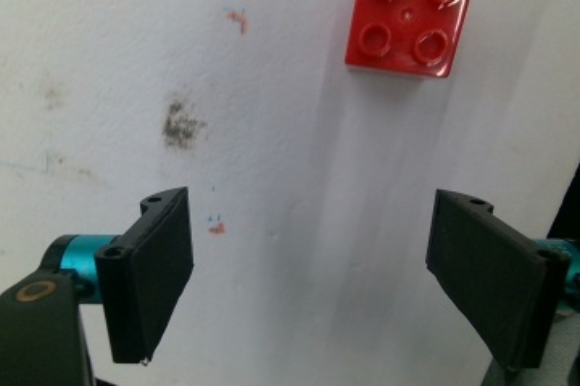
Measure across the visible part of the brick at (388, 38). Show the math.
Actual span ~ 3.1 cm
Opposite edges: (348, 38), (458, 38)
Span in pixels = 458 - 348 = 110 px
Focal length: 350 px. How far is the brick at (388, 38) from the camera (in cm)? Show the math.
Distance = focal length * actual span / span in pixels = 350 * 3.1 / 110 = 9.9 cm
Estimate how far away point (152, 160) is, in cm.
18.0
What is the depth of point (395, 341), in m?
0.175
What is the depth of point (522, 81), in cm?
13.3
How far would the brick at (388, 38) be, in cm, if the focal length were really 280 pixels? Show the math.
Distance = focal length * actual span / span in pixels = 280 * 3.1 / 110 = 7.9 cm
